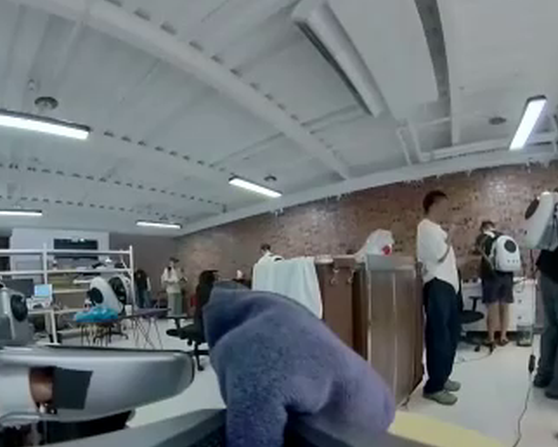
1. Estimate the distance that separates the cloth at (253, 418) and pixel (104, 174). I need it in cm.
475 centimetres
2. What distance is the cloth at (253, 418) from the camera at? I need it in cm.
7 centimetres
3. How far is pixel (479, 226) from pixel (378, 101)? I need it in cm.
234 centimetres
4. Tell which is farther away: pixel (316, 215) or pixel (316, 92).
Pixel (316, 215)
